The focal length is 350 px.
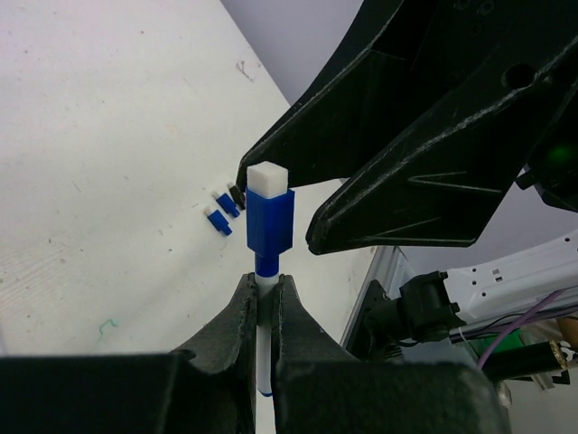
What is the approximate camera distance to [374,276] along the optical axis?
676mm

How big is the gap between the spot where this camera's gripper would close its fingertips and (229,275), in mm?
269

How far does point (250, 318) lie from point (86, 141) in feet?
1.070

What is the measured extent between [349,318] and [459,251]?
1.219 ft

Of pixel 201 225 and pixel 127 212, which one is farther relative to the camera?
pixel 201 225

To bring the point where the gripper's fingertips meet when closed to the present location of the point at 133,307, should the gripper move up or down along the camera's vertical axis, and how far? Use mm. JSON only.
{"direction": "down", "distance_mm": 52}

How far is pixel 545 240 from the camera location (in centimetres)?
70.1

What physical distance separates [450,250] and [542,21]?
0.751 m

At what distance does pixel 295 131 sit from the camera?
0.128 m

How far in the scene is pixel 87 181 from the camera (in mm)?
322

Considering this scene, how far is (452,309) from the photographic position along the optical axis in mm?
462

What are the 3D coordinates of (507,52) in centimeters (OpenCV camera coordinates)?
(6.5, -5.1, 10.7)

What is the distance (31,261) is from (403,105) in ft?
0.918

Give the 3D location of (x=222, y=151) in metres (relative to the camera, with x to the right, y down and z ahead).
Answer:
(-0.101, -0.096, 0.495)

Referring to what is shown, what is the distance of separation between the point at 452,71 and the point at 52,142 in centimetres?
33.0

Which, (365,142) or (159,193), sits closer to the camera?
(365,142)

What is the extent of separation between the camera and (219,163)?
0.478 m

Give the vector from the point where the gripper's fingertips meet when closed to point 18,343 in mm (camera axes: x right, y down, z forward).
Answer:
(-178, 59, 87)

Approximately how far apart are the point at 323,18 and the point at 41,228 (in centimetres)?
63.4

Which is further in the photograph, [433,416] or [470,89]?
[470,89]

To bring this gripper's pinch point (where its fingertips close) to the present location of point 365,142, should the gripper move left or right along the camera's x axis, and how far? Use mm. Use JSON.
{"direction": "right", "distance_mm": 41}

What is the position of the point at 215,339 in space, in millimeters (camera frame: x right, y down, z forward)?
(-18, 27, 80)

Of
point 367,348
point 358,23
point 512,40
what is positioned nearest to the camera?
point 512,40

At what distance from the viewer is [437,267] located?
0.817 m

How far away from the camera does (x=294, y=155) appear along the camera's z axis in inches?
5.31

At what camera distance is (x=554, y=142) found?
0.216 meters

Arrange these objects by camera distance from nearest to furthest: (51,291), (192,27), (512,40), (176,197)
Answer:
(512,40) → (51,291) → (176,197) → (192,27)
